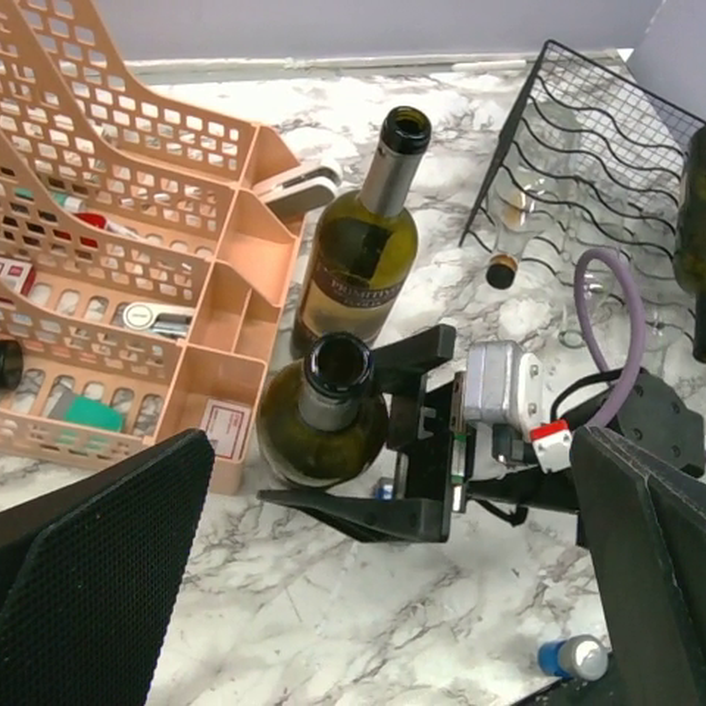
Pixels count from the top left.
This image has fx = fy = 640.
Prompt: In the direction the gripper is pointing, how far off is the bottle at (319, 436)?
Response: ~9.9 centimeters.

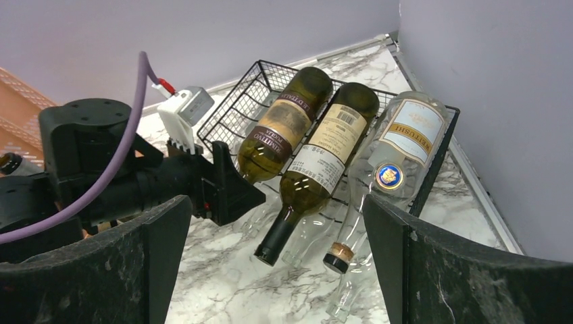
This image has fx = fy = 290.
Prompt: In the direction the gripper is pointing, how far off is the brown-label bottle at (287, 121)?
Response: ~25.1 centimeters.

